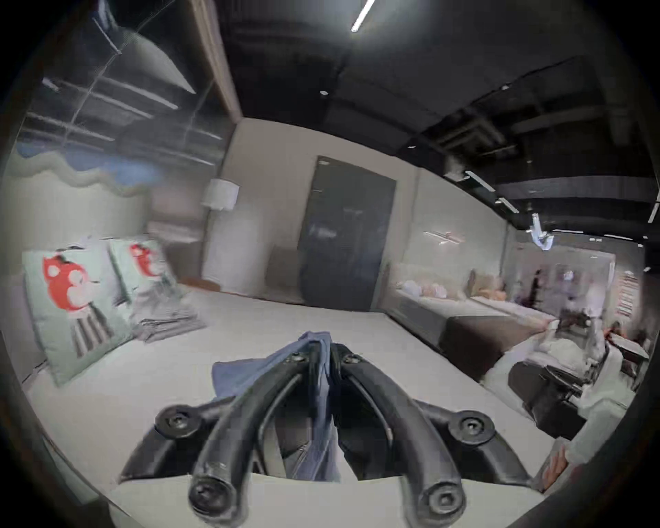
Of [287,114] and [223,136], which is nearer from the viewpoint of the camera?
[223,136]

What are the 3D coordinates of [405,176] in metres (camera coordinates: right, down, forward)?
(1.350, -1.557, 3.119)

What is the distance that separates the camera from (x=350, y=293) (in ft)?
10.337

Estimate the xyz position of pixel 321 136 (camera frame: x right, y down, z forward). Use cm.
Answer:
(-14.0, -202.5, 269.4)

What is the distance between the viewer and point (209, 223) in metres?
2.465

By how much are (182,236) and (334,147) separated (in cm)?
252.6

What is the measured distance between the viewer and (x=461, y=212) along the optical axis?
11.541ft

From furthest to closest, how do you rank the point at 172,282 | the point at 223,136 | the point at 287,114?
1. the point at 287,114
2. the point at 223,136
3. the point at 172,282

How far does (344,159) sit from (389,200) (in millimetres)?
1011

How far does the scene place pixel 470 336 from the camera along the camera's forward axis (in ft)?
4.732

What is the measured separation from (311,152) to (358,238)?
1552 millimetres

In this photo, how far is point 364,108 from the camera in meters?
1.944

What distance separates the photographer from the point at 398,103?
1.681m

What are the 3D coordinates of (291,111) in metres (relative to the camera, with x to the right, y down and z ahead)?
(-0.631, -2.483, 2.521)

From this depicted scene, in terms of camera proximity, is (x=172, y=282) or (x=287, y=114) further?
(x=287, y=114)

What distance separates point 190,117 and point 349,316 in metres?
2.272

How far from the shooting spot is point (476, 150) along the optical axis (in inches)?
118.54

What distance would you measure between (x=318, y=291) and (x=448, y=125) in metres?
3.809

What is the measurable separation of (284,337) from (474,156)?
16.918 ft

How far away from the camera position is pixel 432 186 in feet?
10.690

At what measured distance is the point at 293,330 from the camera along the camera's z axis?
941 mm

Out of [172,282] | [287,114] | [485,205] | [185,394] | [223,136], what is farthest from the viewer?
[485,205]
